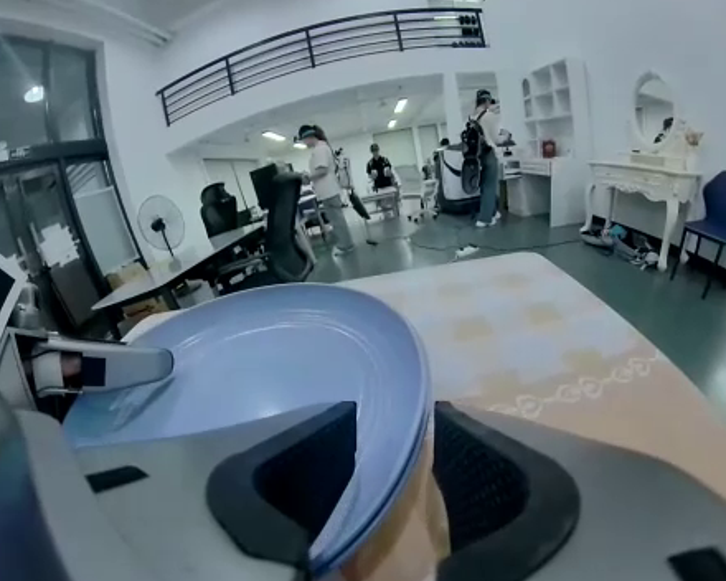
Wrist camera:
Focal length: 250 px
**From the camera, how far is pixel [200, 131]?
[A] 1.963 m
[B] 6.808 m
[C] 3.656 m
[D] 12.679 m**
C

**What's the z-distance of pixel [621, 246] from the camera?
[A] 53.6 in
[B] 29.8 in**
A

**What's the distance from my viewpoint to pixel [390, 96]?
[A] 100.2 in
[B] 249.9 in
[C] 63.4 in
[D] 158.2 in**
D

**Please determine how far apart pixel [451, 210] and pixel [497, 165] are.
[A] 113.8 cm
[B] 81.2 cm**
A

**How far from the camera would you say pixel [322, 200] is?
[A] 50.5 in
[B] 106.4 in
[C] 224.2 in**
B

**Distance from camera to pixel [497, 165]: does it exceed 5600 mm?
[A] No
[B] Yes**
A

